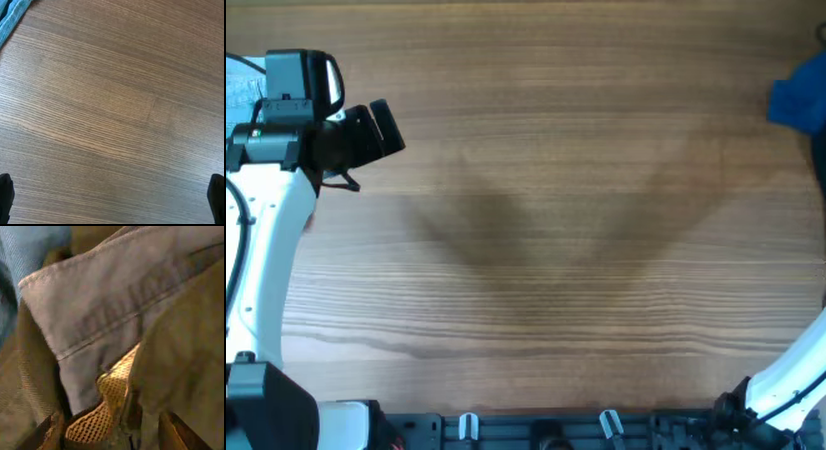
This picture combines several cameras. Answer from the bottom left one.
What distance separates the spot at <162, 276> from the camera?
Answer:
137 millimeters
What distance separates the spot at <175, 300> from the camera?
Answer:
139 millimeters
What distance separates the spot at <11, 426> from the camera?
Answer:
125 millimeters
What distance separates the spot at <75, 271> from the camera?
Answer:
120 millimeters
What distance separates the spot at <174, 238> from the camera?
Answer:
139 millimeters
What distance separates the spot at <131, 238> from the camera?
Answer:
131 millimeters
